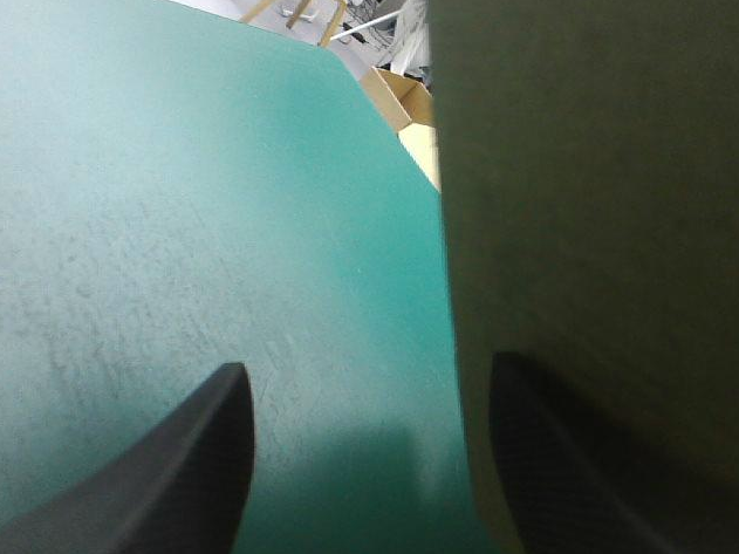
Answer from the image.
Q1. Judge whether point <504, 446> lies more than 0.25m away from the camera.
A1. No.

